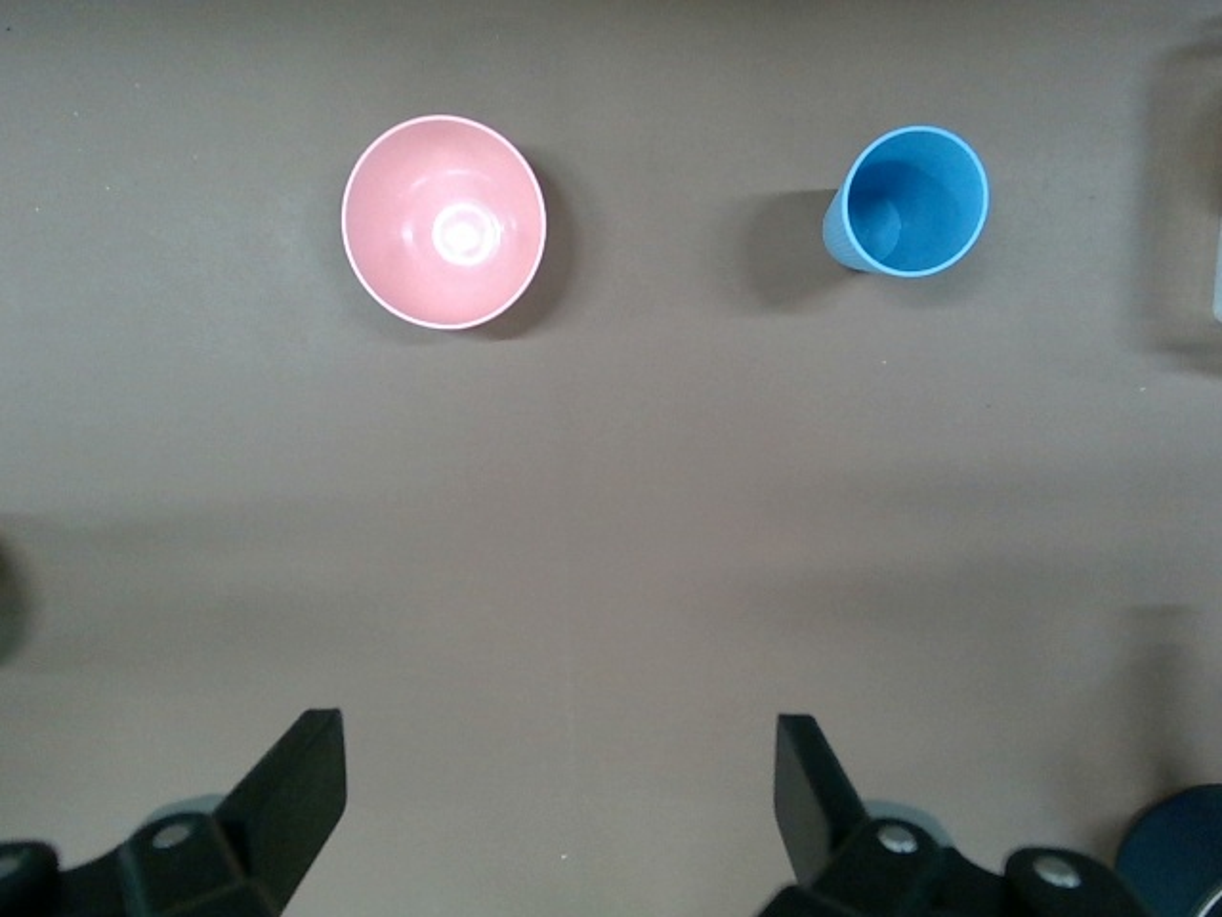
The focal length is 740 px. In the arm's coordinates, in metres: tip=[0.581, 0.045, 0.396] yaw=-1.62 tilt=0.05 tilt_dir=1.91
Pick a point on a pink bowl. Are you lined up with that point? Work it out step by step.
Pink bowl: pixel (442, 222)
Going straight down, the gripper lands at: (622, 468)
Offset right in the picture ≈ -0.126 m
Offset up in the picture ≈ 0.180 m
Picture right, in the arm's axes = (cos(yaw), sin(yaw)) = (cos(-1.62), sin(-1.62)) = (-0.049, -0.999)
Picture up, in the arm's axes = (-sin(yaw), cos(yaw)) = (0.999, -0.049)
Move = offset right × picture right + offset up × picture up = -0.126 × (-0.049, -0.999) + 0.180 × (0.999, -0.049) = (0.186, 0.117) m
New position = tip + move = (0.581, 0.045) + (0.186, 0.117) = (0.767, 0.162) m
Distance to move = √(0.186² + 0.117²) = 0.220 m
Lined up (within 0.02 m)? 0.220 ≥ 0.02, so no
